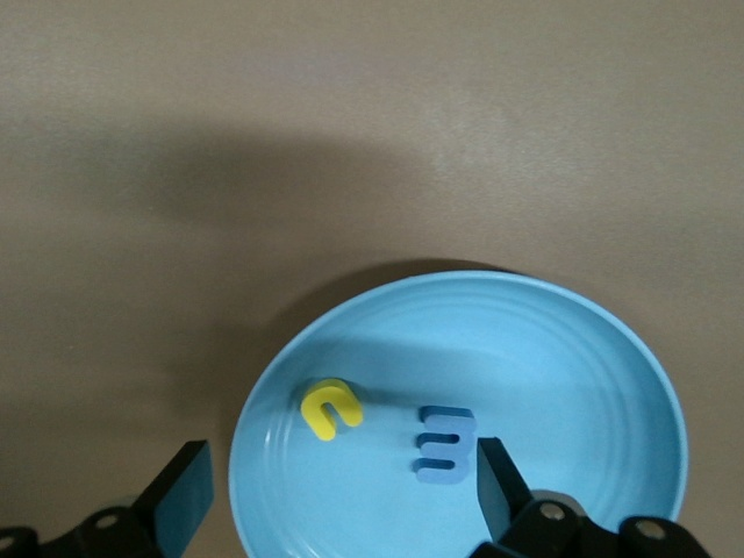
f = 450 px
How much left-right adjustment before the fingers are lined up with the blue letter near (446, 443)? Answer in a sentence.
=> Laterally, the blue letter near (446, 443) lies away from the gripper tips by 44mm to the right.
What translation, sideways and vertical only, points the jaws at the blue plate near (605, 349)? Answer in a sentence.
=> The lateral and vertical move bringing the gripper in line with the blue plate near (605, 349) is 109mm to the right and 27mm up.
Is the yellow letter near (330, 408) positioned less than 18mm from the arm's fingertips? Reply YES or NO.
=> NO
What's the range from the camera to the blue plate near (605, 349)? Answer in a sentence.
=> Measured from the camera, the blue plate near (605, 349) is 190mm away.
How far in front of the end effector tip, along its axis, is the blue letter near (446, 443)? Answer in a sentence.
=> For the fingertips to be even with the blue letter near (446, 443), the arm must advance 39mm.
